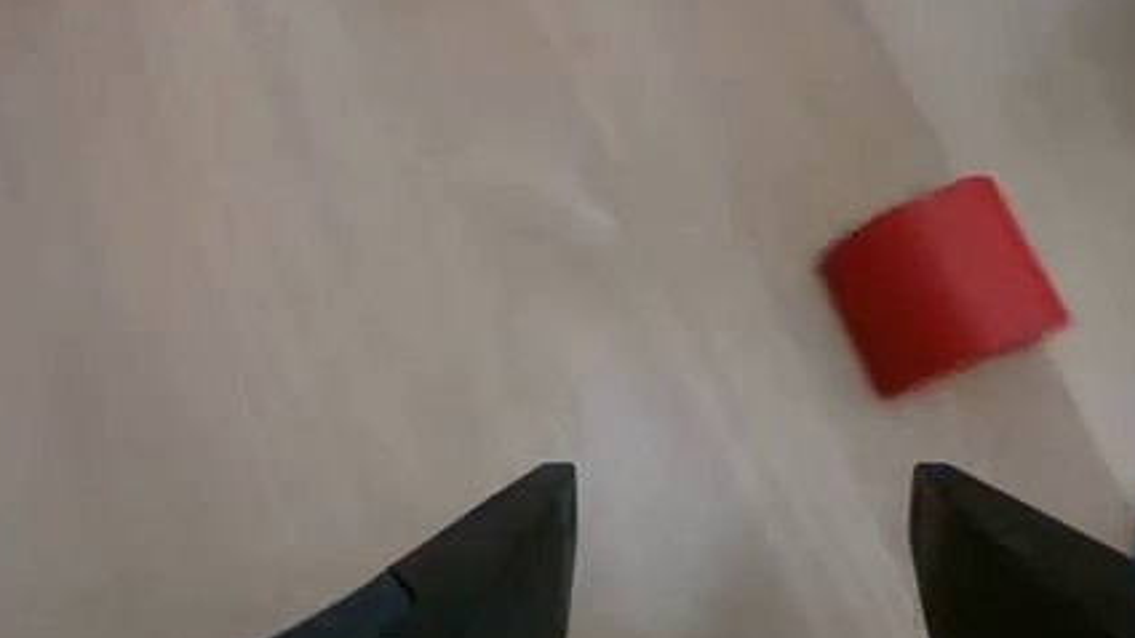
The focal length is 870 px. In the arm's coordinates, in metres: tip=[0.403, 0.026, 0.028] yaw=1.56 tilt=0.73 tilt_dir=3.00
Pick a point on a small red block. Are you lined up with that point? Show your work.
Small red block: pixel (944, 297)
Where the gripper would land, going straight down: (700, 532)
Gap right in the image ≈ 0.040 m
Gap up in the image ≈ 0.036 m
Image right, in the arm's axes = (cos(yaw), sin(yaw)) = (cos(1.56), sin(1.56)) = (0.011, 1.000)
Image up, in the arm's axes = (-sin(yaw), cos(yaw)) = (-1.000, 0.011)
Move = gap right · image right + gap up · image up = 0.040 · (0.011, 1.000) + 0.036 · (-1.000, 0.011) = (-0.036, 0.040) m
Goal = tip + move = (0.403, 0.026) + (-0.036, 0.040) = (0.367, 0.066) m
Distance to move = √((-0.036)² + 0.040²) = 0.054 m
Lined up (within 0.02 m)? 0.054 ≥ 0.02, so no
